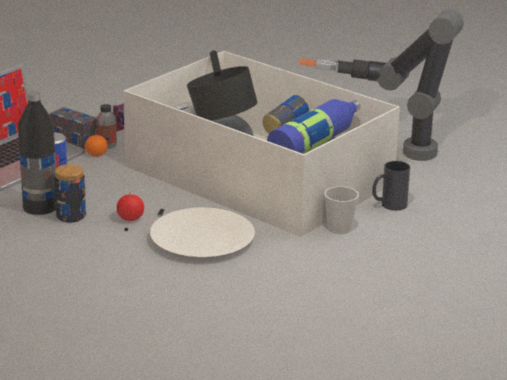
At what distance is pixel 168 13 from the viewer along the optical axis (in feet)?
15.816

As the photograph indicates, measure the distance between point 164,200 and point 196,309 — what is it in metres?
0.539

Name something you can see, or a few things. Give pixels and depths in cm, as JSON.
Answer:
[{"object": "cup", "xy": [341, 208], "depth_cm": 333.4}, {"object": "box", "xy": [74, 126], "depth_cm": 378.5}]

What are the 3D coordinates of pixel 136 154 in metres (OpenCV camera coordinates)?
(-0.310, -0.094, 3.654)

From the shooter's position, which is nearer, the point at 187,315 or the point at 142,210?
the point at 187,315

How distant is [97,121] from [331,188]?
0.756 metres

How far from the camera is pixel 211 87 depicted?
3523mm

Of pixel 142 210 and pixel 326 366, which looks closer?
pixel 326 366

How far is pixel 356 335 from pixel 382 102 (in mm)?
817

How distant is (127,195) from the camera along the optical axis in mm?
3406

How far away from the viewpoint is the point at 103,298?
3.081 metres

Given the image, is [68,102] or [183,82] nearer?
[183,82]

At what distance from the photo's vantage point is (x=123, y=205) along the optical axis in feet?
11.098

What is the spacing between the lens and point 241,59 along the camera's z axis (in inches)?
151.25

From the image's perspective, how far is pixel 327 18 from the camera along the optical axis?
15.767ft

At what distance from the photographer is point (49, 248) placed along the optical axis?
3283 mm

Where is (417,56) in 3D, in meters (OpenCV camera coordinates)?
(0.441, -0.360, 3.712)

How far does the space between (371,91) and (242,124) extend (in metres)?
0.650
